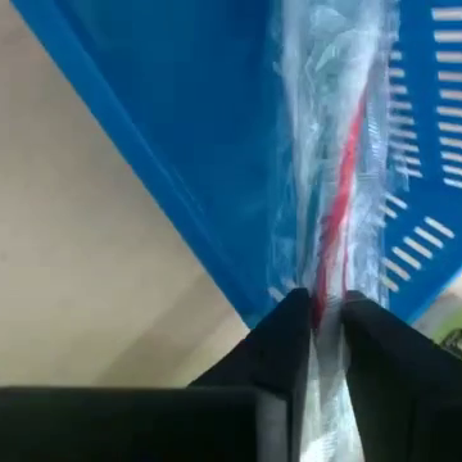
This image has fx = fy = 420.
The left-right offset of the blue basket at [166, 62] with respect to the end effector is 4.7 centimeters left.
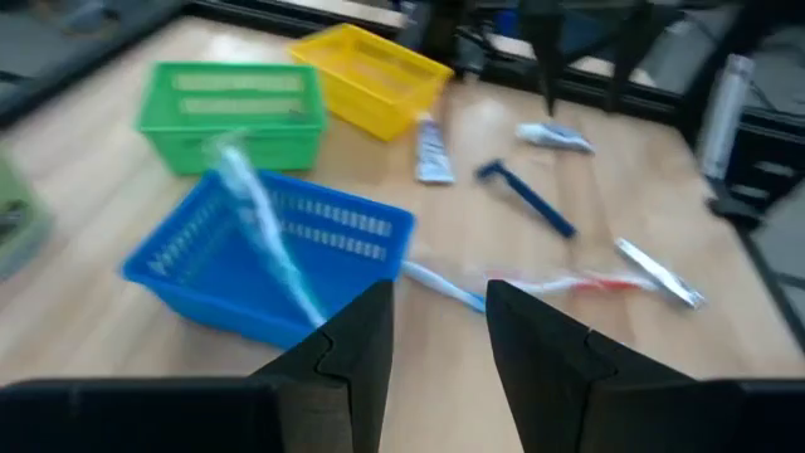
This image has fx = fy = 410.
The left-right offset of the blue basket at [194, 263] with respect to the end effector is 16.0 centimeters left.
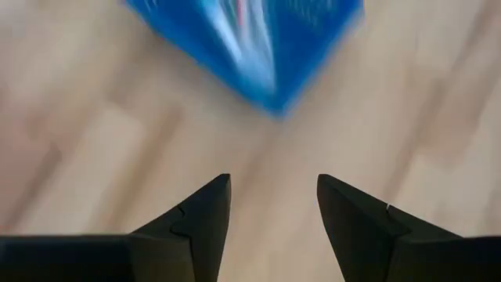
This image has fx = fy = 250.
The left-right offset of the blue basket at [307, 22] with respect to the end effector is 3.0 centimeters right.
